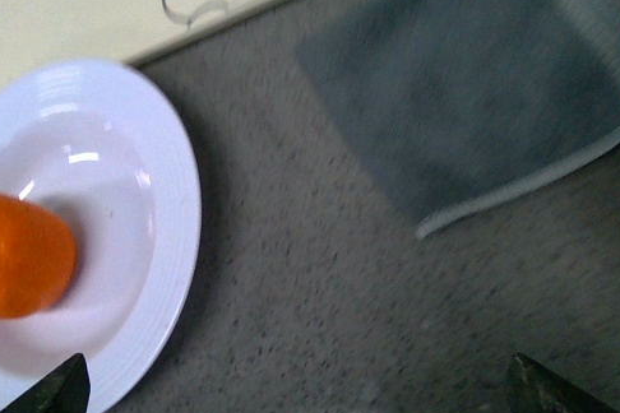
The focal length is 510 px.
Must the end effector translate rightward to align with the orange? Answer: No.
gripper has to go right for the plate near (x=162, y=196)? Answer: No.
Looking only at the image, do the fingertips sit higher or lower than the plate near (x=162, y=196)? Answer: Lower.
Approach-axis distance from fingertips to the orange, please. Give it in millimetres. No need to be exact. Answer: 149
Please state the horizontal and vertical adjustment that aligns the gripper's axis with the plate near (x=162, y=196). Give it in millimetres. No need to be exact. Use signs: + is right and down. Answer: [-53, 40]
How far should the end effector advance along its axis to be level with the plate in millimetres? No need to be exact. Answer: 174
